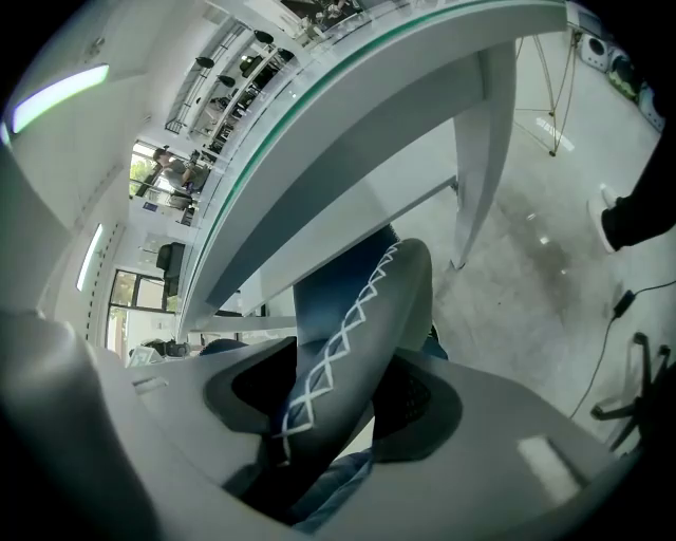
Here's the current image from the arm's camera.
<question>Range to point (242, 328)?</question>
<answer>472 millimetres</answer>
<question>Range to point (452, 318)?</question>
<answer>584 millimetres</answer>
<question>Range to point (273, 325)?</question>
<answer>566 millimetres</answer>
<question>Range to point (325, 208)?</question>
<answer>317 millimetres</answer>
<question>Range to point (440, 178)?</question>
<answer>188 millimetres</answer>
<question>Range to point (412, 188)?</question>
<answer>213 millimetres</answer>
